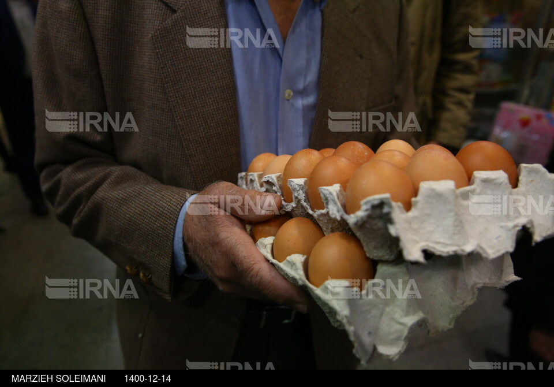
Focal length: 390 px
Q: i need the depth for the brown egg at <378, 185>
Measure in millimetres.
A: About 255 millimetres.
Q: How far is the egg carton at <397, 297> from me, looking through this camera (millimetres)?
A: About 278 millimetres.
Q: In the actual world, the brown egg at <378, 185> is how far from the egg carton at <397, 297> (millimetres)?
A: About 84 millimetres.
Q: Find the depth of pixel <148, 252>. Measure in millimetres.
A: About 377 millimetres.
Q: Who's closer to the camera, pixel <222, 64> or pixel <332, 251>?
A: Pixel <332, 251>.
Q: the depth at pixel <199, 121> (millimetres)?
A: About 399 millimetres.
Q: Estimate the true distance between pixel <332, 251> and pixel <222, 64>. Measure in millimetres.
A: About 230 millimetres.
